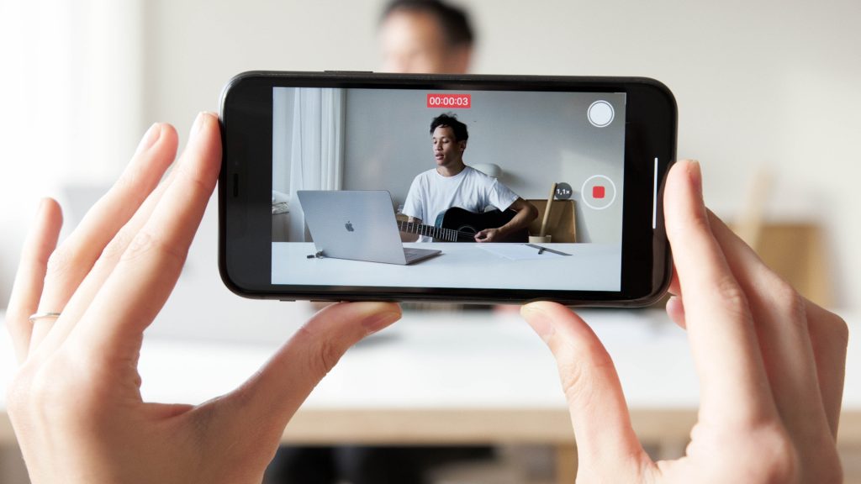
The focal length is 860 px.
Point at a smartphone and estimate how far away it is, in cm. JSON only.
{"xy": [445, 188], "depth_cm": 29.1}
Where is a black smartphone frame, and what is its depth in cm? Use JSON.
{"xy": [256, 185], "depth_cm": 28.9}
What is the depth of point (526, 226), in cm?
29.1
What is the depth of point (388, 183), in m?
0.29
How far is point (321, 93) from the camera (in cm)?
28.8
